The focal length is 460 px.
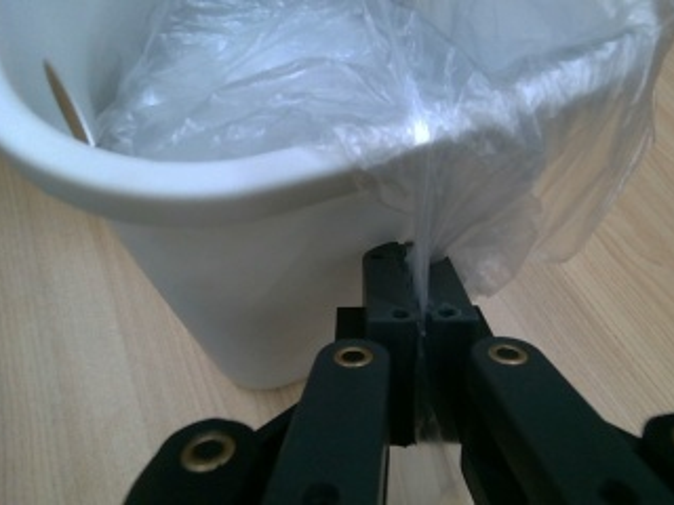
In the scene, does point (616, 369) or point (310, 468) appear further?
point (616, 369)

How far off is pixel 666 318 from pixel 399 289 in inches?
8.63

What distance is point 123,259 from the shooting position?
0.745 ft

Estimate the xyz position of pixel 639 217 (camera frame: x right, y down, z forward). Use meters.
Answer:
(0.181, -0.021, 0.263)

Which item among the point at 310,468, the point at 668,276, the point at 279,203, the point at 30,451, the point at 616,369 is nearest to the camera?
the point at 310,468

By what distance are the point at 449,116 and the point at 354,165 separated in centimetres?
1.9

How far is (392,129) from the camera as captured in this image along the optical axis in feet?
0.24

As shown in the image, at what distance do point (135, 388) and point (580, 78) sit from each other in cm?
19.5

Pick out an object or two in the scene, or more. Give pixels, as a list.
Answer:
- bag (340,72)

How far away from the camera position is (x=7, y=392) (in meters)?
0.19

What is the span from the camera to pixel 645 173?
281 mm

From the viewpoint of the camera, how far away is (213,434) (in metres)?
0.06

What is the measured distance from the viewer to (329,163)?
0.235 feet

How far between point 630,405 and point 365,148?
20.9 centimetres

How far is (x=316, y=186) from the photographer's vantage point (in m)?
0.07

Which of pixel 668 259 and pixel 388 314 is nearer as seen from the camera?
pixel 388 314

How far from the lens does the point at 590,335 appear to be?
22.3 cm

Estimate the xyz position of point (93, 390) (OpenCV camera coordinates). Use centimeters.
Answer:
(-10.1, 5.8, 19.6)
